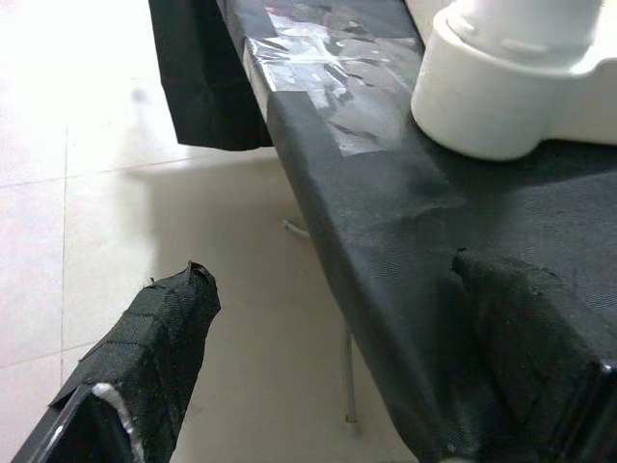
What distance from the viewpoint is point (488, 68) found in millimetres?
127

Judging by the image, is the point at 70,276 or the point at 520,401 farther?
the point at 70,276

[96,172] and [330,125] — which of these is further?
[96,172]

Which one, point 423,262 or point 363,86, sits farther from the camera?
point 363,86

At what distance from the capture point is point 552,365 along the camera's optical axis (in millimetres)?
67

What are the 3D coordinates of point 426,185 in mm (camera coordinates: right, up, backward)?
(41, 17, -143)

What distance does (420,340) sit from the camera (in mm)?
98

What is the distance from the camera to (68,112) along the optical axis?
1.22 metres

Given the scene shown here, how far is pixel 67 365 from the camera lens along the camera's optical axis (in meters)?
0.74

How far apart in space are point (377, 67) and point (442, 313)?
14.3 cm

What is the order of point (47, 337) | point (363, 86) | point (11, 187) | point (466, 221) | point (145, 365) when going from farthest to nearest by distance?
point (11, 187), point (47, 337), point (363, 86), point (466, 221), point (145, 365)

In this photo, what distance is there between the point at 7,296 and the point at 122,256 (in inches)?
9.12

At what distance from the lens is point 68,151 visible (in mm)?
1104

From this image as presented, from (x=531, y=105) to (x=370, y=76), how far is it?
0.08 meters

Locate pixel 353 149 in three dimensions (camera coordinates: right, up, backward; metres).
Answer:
(0.016, 0.032, -0.152)

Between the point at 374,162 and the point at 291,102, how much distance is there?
0.164 ft

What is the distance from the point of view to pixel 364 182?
0.14 metres

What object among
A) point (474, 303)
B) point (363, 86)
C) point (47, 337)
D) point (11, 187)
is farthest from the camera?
point (11, 187)

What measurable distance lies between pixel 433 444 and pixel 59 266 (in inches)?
38.78

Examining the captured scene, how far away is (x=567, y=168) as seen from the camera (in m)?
0.16

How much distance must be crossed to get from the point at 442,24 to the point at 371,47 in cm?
8.5

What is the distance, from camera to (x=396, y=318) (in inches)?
4.05

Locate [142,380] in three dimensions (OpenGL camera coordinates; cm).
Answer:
(-2.8, -2.5, -6.5)
